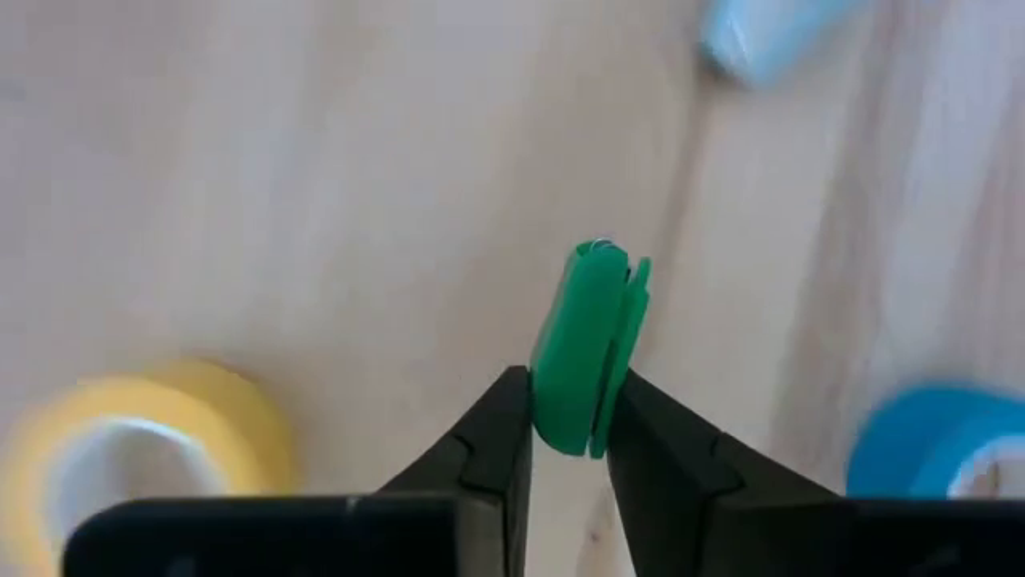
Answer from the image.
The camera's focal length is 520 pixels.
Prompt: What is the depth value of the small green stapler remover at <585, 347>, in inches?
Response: 4 inches or so.

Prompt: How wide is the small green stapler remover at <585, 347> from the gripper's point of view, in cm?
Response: Just about 2 centimetres.

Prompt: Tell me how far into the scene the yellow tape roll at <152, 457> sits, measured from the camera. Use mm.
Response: 126 millimetres from the camera.

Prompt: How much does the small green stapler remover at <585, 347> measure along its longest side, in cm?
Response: Maybe 4 centimetres.

